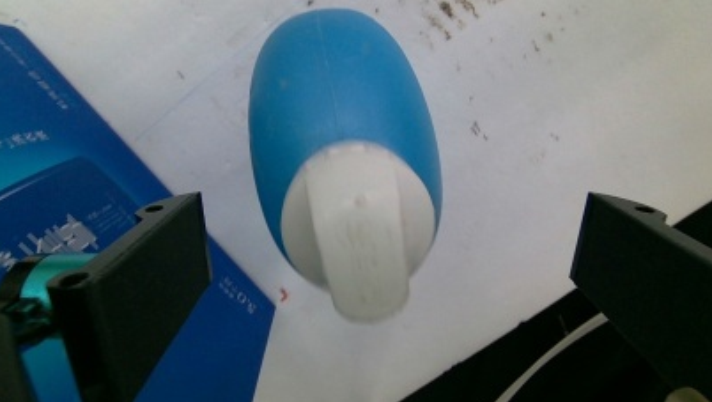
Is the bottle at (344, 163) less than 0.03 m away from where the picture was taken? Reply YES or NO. NO
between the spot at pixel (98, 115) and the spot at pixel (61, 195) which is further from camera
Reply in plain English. The spot at pixel (98, 115), by depth.
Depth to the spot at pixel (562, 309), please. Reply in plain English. About 0.320 m from the camera.
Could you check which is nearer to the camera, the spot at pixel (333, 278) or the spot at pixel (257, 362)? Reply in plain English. The spot at pixel (333, 278) is closer to the camera.
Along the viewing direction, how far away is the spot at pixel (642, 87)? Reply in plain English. The depth is 0.267 m.
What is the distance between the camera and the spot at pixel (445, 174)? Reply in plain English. It's roughly 0.277 m from the lens.
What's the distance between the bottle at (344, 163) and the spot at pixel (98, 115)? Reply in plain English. 0.239 m
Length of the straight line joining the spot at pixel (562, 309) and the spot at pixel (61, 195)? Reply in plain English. 0.353 m or so.
